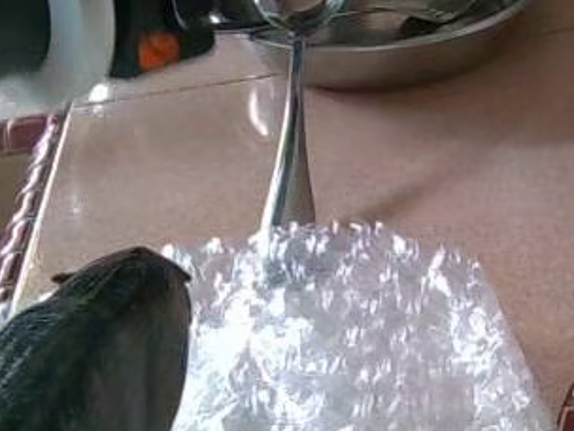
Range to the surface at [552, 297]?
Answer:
8.7 inches, roughly.
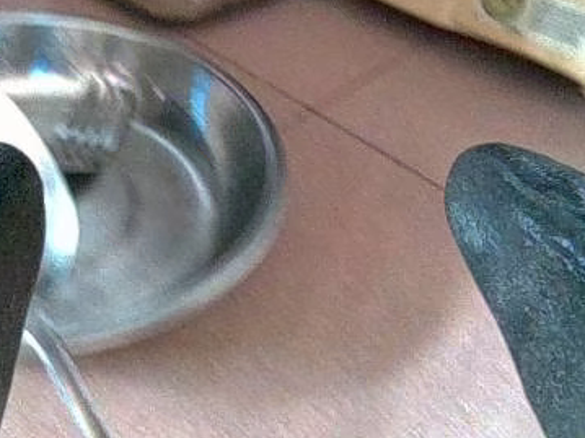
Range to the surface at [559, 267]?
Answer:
3.1 inches, roughly.
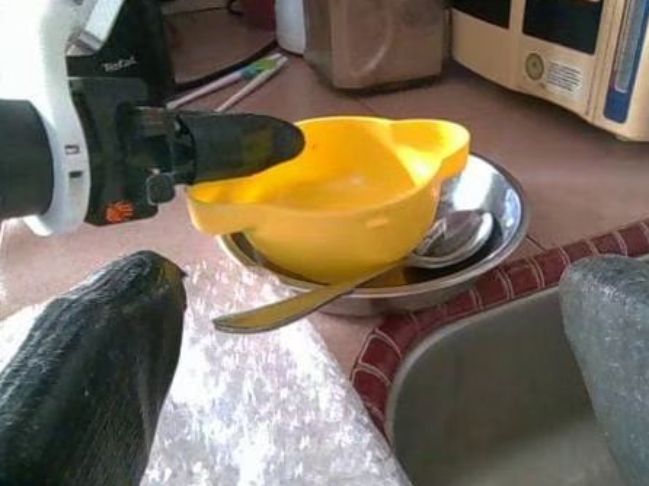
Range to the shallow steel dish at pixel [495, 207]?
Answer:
12.1 inches, roughly.
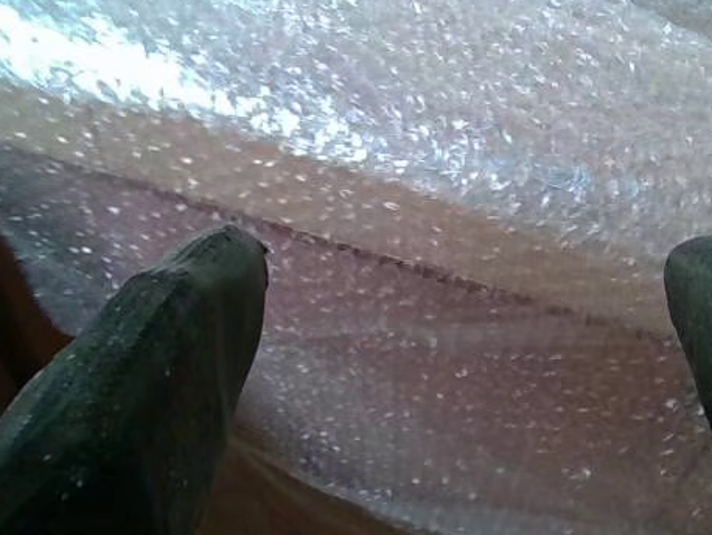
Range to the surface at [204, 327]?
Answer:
3.0 inches, roughly.
